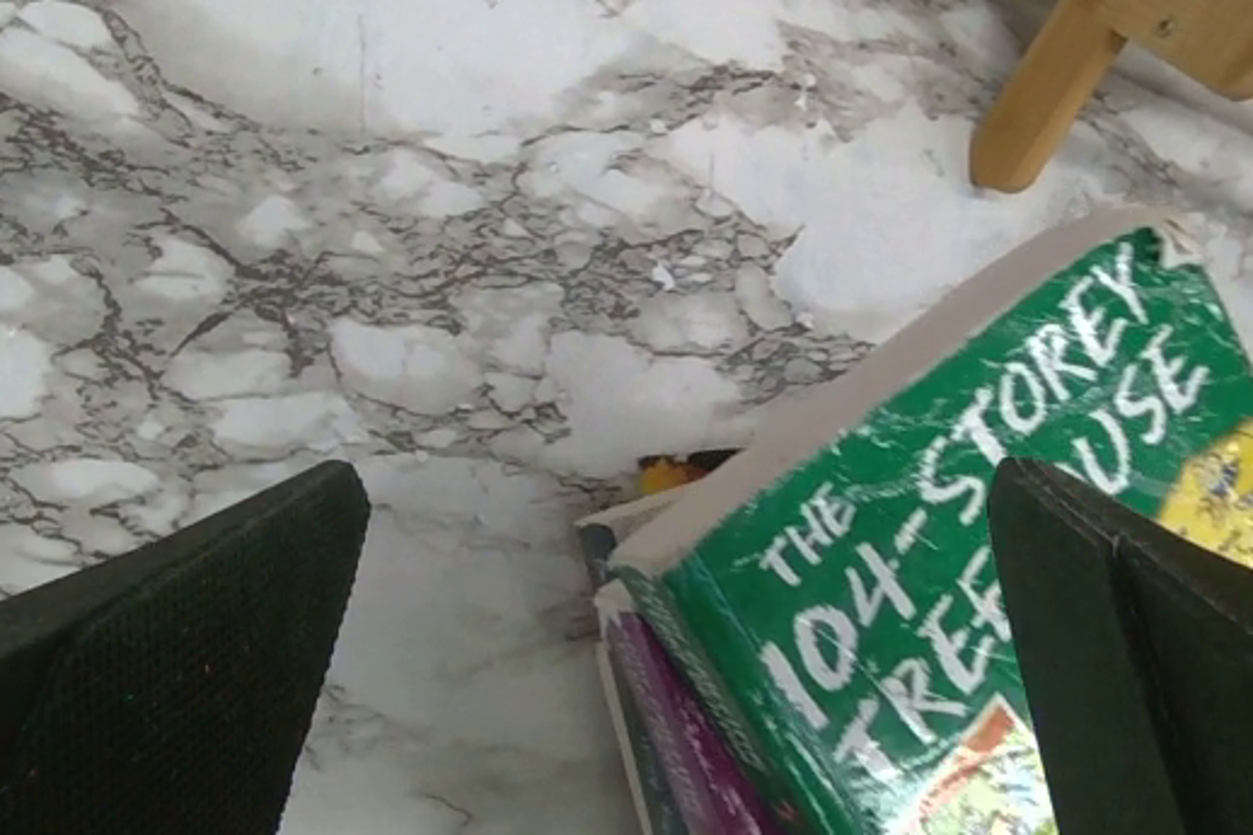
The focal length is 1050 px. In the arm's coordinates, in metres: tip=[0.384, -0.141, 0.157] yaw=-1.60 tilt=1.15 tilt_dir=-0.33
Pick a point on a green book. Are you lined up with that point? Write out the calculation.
Green book: at (811, 582)
Going straight down, the gripper lands at: (383, 510)
Error right in the picture ≈ 0.034 m
Error up in the picture ≈ -0.015 m
Picture right, in the arm's axes = (cos(yaw), sin(yaw)) = (cos(-1.60), sin(-1.60)) = (-0.029, -1.000)
Picture up, in the arm's axes = (-sin(yaw), cos(yaw)) = (1.000, -0.029)
Move = error right × picture right + error up × picture up = 0.034 × (-0.029, -1.000) + (-0.015) × (1.000, -0.029) = (-0.016, -0.034) m
Target = tip + move = (0.384, -0.141) + (-0.016, -0.034) = (0.368, -0.175) m
Length of the move = √((-0.016)² + (-0.034)²) = 0.038 m
Lined up (within 0.02 m)? 0.038 ≥ 0.02, so no
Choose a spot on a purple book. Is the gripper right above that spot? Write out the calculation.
Purple book: at (705, 763)
Going straight down, the gripper lands at: (383, 510)
Error right in the picture ≈ 0.030 m
Error up in the picture ≈ -0.048 m
Picture right, in the arm's axes = (cos(yaw), sin(yaw)) = (cos(-1.60), sin(-1.60)) = (-0.029, -1.000)
Picture up, in the arm's axes = (-sin(yaw), cos(yaw)) = (1.000, -0.029)
Move = error right × picture right + error up × picture up = 0.030 × (-0.029, -1.000) + (-0.048) × (1.000, -0.029) = (-0.049, -0.029) m
Target = tip + move = (0.384, -0.141) + (-0.049, -0.029) = (0.335, -0.170) m
Length of the move = √((-0.049)² + (-0.029)²) = 0.057 m
Lined up (within 0.02 m)? 0.057 ≥ 0.02, so no
